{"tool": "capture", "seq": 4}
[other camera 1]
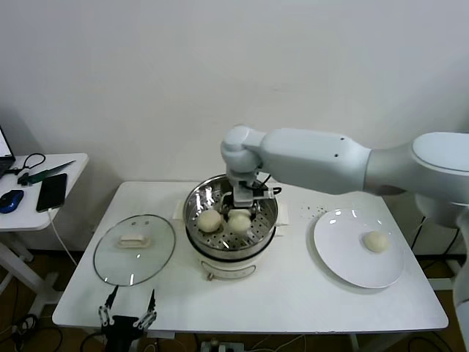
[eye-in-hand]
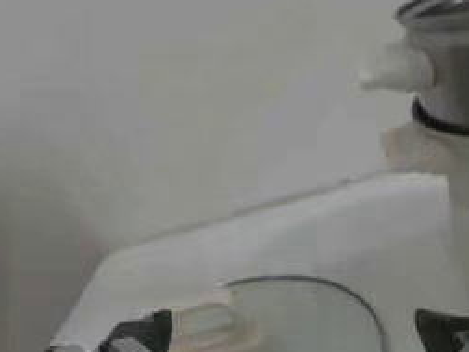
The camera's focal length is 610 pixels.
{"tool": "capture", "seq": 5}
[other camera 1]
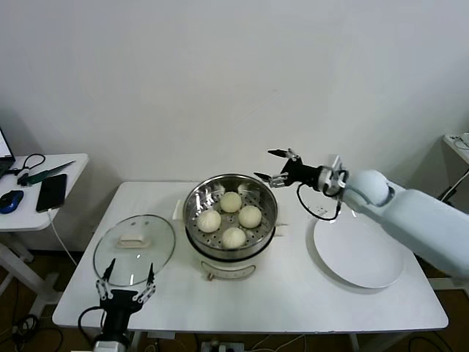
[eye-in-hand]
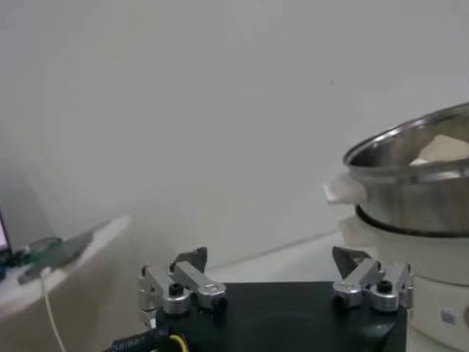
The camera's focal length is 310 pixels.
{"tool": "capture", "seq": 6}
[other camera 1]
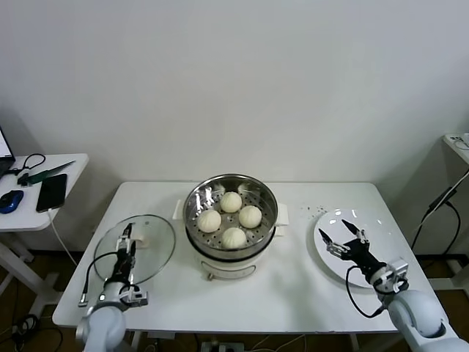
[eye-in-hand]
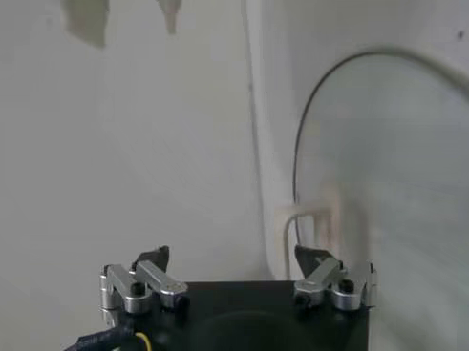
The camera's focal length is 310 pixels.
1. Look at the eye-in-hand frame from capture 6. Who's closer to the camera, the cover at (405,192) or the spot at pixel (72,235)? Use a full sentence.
Of the cover at (405,192) and the spot at pixel (72,235), nearest the camera position is the cover at (405,192).
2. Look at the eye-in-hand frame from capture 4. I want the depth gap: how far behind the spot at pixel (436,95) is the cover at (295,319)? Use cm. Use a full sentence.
The distance from the camera to the cover at (295,319) exceeds that to the spot at pixel (436,95) by 13.8 centimeters.
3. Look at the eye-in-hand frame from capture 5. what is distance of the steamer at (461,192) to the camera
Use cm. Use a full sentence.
Relative to the camera, the steamer at (461,192) sits at a depth of 25.2 centimeters.
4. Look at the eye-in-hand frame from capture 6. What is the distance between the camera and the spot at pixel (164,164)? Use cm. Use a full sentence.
The camera sees the spot at pixel (164,164) at a depth of 55.7 centimeters.
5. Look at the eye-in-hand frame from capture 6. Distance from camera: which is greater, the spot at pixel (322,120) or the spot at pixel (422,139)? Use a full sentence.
Of the spot at pixel (322,120) and the spot at pixel (422,139), the one sitting further away is the spot at pixel (322,120).
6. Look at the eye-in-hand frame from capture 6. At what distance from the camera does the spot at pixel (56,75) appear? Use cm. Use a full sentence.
The camera depth at the spot at pixel (56,75) is 49.7 centimeters.
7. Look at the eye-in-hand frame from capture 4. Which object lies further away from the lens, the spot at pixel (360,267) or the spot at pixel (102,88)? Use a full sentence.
Looking at the spot at pixel (360,267) and the spot at pixel (102,88), the one further back is the spot at pixel (102,88).
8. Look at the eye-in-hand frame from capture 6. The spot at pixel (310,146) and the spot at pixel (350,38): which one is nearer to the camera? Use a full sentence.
The spot at pixel (310,146) and the spot at pixel (350,38) differ in depth, and the closer of them is the spot at pixel (350,38).
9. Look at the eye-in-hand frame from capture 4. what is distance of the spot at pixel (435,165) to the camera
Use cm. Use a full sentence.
From the lens, the spot at pixel (435,165) is about 39.5 centimeters away.
